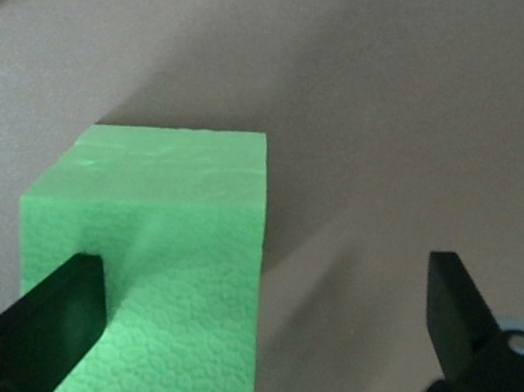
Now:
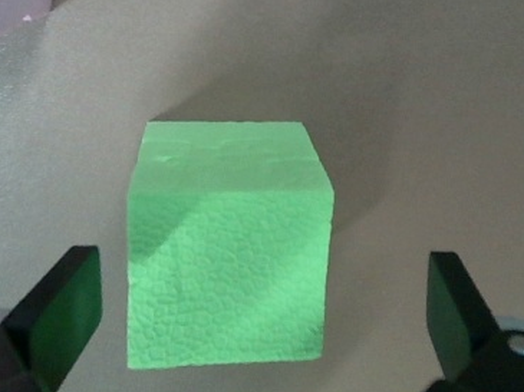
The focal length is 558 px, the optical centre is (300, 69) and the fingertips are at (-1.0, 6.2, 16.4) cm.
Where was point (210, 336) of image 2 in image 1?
[116, 376]
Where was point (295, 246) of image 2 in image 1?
[217, 272]
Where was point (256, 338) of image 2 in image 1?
[171, 383]
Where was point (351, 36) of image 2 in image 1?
[308, 46]
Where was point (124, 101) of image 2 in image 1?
[57, 120]
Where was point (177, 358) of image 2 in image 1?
out of view
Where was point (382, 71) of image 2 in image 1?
[342, 83]
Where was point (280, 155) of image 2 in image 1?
[221, 166]
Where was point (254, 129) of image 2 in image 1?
[208, 138]
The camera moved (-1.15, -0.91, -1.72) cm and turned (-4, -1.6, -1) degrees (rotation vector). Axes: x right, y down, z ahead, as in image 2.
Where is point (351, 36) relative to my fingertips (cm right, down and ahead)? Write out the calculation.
Same point in image 1: (308, 46)
Lens distortion: small
With the camera's turn undone = (308, 46) rotated by (4, 1.6, 1) degrees = (324, 7)
Parallax in y = 7 - 36 = -29 px
Pixels from centre = 7 - 69 = -62 px
Depth = (focal length * move down - pixels from centre * move ahead) / parallax = (558 * (-0.91) - (-62) * (-1.72)) / (-29) = (-507.78 - 106.64) / (-29) = -614.42 / (-29) = 21.2 cm
Right of the camera = (x - centre x) * depth / focal length = (351 - 300) * 21.2 / 558 = 1.9 cm
Down from the camera = (y - centre y) * depth / focal length = (36 - 69) * 21.2 / 558 = -1.3 cm
Offset = (right, down, depth) - fingertips = (1.9, -1.3, 21.2) - (-1.0, 6.2, 16.4) = (2.9, -7.5, 4.8) cm
Between the fingers? no
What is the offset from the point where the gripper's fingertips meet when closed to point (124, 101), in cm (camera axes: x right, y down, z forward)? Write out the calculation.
Same point in image 1: (57, 120)
Lens distortion: small
With the camera's turn undone = (57, 120) rotated by (4, 1.6, 1) degrees = (76, 76)
Parallax in x = 76 - 124 = -48 px
Pixels from centre = 76 - 300 = -224 px
Depth = (focal length * move right - pixels from centre * move ahead) / parallax = (558 * (-1.15) - (-224) * (-1.72)) / (-48) = (-641.7 - 385.28) / (-48) = -1026.98 / (-48) = 21.4 cm
Right of the camera = (x - centre x) * depth / focal length = (124 - 300) * 21.4 / 558 = -6.7 cm
Down from the camera = (y - centre y) * depth / focal length = (101 - 69) * 21.4 / 558 = 1.2 cm
Offset = (right, down, depth) - fingertips = (-6.7, 1.2, 21.4) - (-1.0, 6.2, 16.4) = (-5.7, -5.0, 5.0) cm
Between the fingers? no
